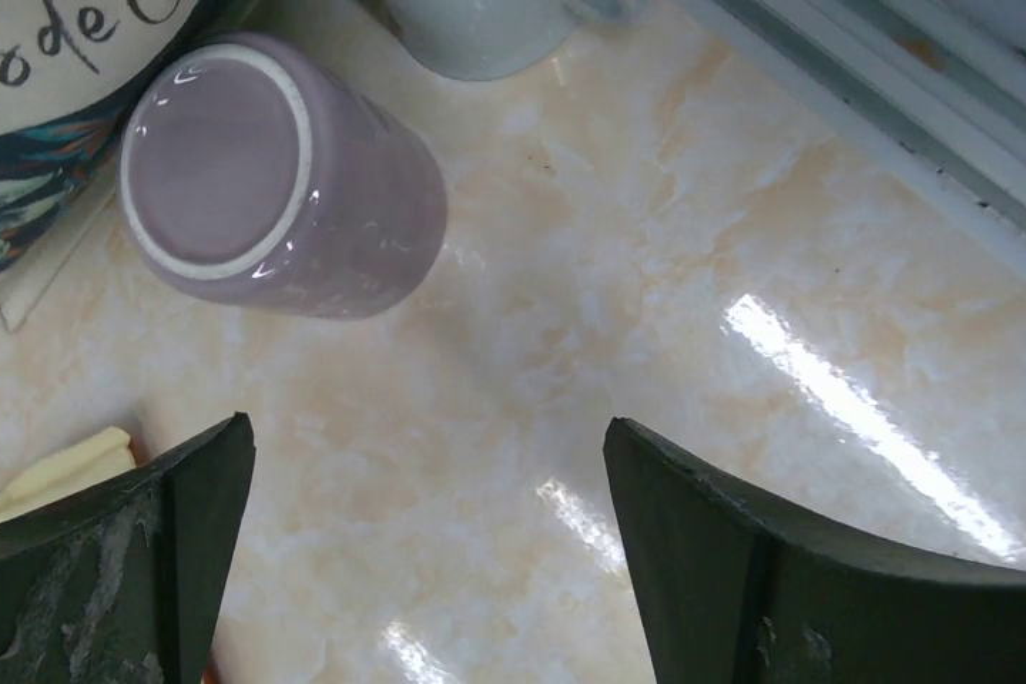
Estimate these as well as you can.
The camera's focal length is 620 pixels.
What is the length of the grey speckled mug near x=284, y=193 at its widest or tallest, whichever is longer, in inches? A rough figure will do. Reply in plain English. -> I make the grey speckled mug near x=284, y=193 about 4 inches.
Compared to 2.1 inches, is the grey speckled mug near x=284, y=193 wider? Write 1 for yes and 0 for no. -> 1
